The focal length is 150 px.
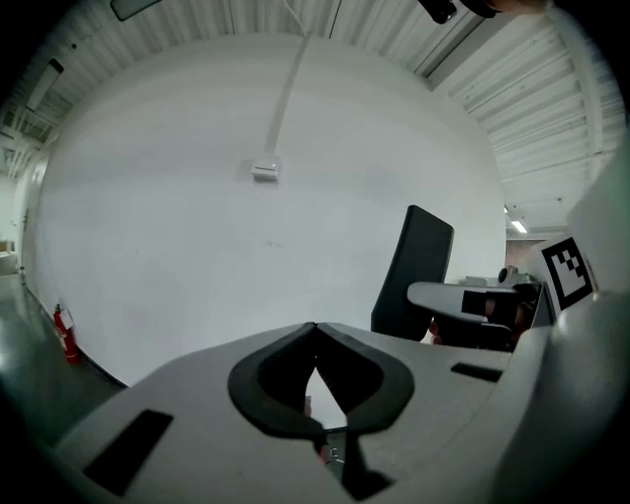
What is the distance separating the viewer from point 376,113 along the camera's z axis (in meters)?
0.577

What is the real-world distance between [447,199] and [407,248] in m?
0.862

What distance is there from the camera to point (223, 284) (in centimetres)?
48.5

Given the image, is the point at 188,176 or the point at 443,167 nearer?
the point at 188,176

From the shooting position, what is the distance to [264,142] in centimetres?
49.6

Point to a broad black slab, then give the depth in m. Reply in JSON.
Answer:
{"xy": [414, 269], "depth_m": 0.151}

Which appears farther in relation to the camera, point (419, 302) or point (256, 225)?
point (256, 225)

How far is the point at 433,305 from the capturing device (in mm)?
110

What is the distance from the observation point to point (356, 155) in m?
0.561

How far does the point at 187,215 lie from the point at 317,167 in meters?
0.513

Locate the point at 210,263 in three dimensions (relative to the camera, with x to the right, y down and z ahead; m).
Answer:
(-0.365, 0.041, 0.476)

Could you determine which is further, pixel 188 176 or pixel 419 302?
pixel 188 176

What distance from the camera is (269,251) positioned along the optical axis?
1.680ft

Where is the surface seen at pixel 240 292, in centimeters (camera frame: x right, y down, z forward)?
(-26.2, 14.4, 49.6)

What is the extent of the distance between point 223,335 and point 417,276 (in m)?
0.633

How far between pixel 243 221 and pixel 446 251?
1.778 ft

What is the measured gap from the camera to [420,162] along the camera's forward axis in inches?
24.64

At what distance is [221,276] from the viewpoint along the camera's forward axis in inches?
19.03
